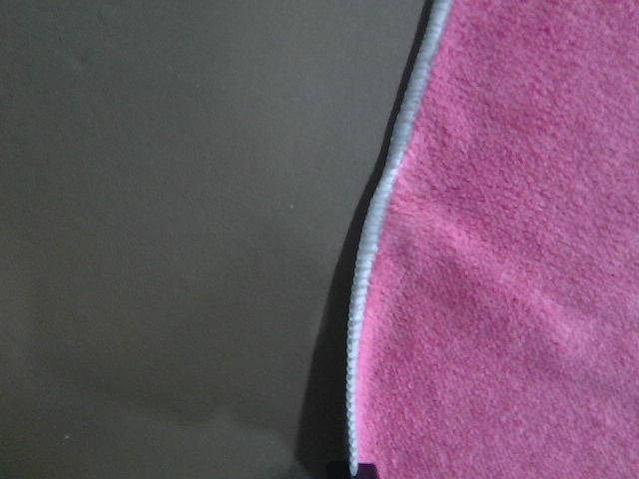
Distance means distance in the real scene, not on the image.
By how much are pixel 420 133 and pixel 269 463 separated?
0.132 meters

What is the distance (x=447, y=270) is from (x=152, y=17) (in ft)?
0.446

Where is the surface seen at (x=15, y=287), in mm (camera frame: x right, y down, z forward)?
(-104, 16, 158)

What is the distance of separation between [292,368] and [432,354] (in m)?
0.052

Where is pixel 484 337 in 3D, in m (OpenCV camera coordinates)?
(0.061, 0.035, 0.172)

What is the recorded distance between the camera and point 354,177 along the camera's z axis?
167mm

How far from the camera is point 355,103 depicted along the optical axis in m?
0.166

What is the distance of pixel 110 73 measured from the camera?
158 millimetres

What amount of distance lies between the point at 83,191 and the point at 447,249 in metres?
0.129

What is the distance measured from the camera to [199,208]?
16.3 cm

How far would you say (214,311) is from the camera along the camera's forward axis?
0.165 meters

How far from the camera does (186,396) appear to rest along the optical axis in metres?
0.165

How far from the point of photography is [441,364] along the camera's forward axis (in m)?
0.172

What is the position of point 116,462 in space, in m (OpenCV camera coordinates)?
(-0.072, 0.078, 0.164)

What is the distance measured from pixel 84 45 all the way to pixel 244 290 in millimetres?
99

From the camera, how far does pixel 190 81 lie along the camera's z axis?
16.0 cm

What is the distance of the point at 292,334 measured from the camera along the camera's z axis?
0.550 ft

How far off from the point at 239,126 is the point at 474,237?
93 millimetres
